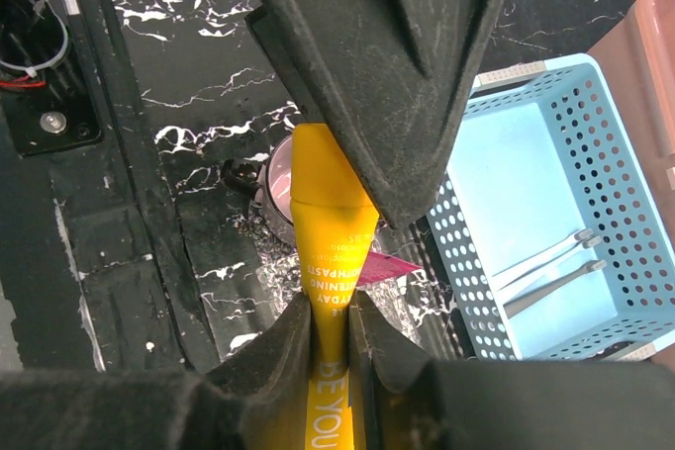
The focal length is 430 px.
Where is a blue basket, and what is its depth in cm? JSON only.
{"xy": [543, 172], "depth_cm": 49.3}
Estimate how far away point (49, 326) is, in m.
0.35
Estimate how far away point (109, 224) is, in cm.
37.8
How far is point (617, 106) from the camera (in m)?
0.46
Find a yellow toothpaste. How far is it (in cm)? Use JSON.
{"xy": [334, 212], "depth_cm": 12.0}
